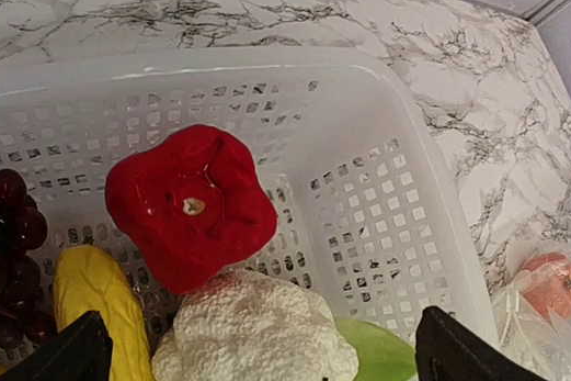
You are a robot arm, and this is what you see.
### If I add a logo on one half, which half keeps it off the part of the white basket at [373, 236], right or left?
left

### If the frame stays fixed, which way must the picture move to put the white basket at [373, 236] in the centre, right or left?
left

